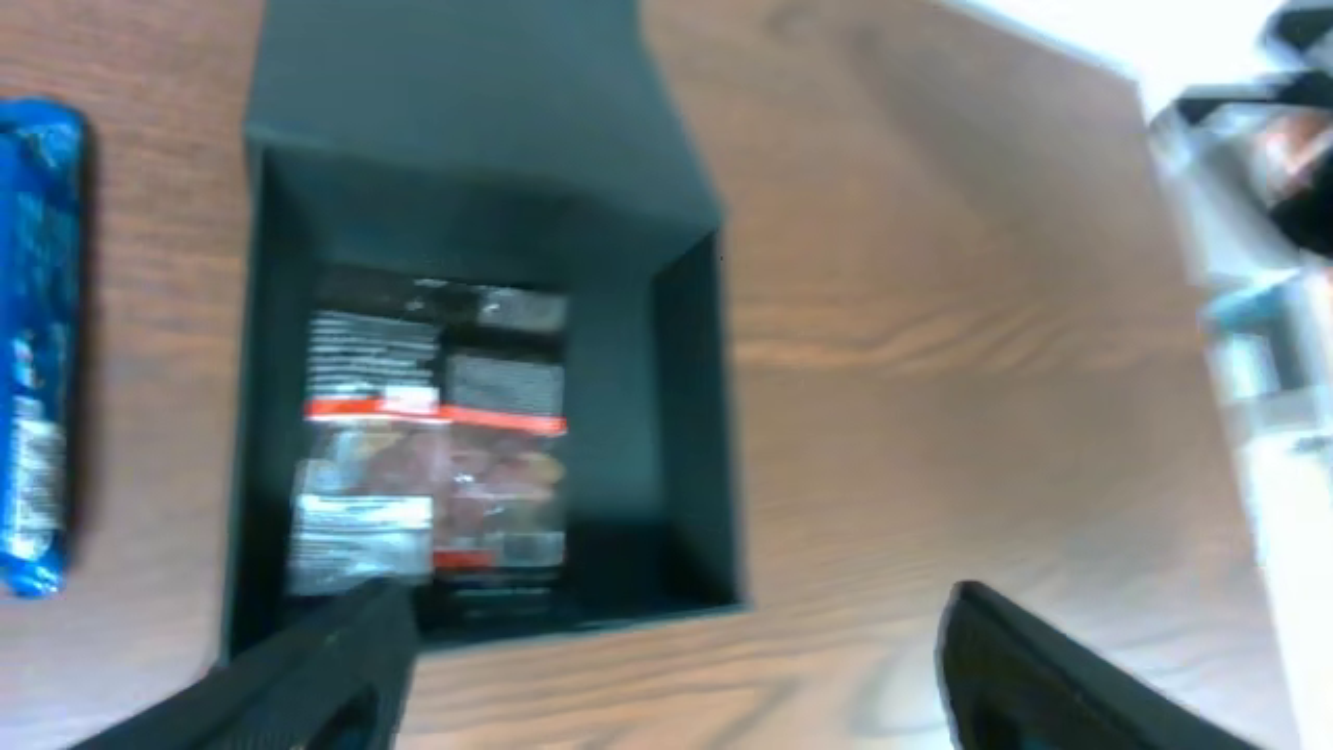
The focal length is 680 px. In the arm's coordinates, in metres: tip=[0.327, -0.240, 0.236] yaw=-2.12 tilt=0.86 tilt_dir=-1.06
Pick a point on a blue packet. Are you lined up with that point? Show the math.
Blue packet: pixel (44, 134)
Going straight down, the gripper lands at: (395, 575)
Gap right in the image ≈ -0.149 m
Gap up in the image ≈ 0.162 m
Image right, in the arm's axes = (cos(yaw), sin(yaw)) = (cos(-2.12), sin(-2.12)) = (-0.522, -0.853)
Image up, in the arm's axes = (-sin(yaw), cos(yaw)) = (0.853, -0.522)
Move = gap right · image right + gap up · image up = -0.149 · (-0.522, -0.853) + 0.162 · (0.853, -0.522) = (0.216, 0.043) m
New position = tip + move = (0.327, -0.240) + (0.216, 0.043) = (0.543, -0.197) m
Length of the move = √(0.216² + 0.043²) = 0.220 m
Lined up (within 0.02 m)? 0.220 ≥ 0.02, so no
